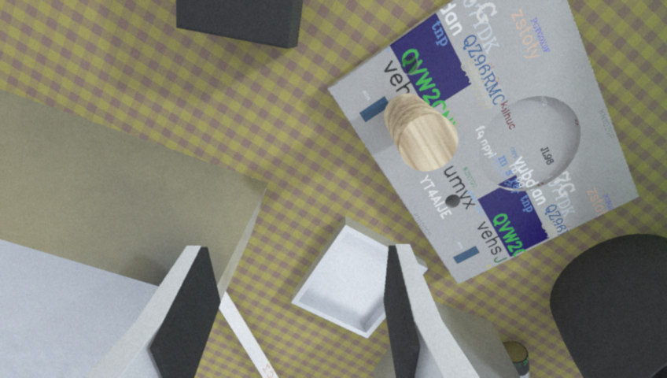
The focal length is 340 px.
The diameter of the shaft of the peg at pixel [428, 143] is 2.2 cm.
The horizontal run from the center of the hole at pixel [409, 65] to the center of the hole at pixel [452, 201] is 7.9 cm.
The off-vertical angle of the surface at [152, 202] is 0°.
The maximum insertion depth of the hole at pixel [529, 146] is 0.3 cm.
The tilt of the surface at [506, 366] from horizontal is 90°.
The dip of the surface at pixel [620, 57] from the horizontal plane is 0°.
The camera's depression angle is 66°.
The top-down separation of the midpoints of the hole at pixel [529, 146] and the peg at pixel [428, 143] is 6.8 cm.
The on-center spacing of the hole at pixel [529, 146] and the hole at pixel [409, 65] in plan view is 7.7 cm.
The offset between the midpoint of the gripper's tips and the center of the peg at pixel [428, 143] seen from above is 5.3 cm.
